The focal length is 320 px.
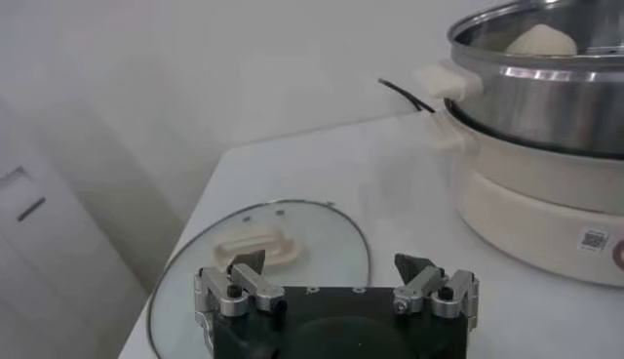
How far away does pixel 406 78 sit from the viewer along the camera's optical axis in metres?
0.670

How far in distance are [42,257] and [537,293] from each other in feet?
2.666

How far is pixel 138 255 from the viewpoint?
988mm

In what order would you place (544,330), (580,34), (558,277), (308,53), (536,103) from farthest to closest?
(308,53)
(580,34)
(558,277)
(544,330)
(536,103)

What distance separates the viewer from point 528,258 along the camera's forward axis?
0.330m

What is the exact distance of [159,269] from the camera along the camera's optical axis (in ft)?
3.343

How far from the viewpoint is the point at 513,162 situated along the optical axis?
29.2 cm

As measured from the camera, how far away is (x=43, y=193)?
2.097 feet

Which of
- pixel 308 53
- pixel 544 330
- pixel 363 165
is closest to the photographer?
pixel 544 330

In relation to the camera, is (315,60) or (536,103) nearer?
(536,103)

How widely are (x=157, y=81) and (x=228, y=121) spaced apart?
0.554 ft

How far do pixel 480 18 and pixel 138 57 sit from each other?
2.074 ft

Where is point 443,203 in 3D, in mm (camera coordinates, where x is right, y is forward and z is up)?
(184, 457, -32)

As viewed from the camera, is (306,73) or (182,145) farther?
(182,145)

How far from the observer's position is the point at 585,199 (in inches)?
10.36

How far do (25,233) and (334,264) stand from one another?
23.62 inches

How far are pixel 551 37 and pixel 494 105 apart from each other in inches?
6.58

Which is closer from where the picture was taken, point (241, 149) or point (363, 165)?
point (363, 165)

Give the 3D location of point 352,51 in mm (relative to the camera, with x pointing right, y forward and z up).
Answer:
(77, 643, 261)

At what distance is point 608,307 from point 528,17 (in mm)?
343

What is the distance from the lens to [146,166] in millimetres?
805

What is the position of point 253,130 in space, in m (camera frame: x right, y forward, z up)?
(-0.140, 0.746, 0.118)

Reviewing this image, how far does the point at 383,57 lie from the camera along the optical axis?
0.648 m
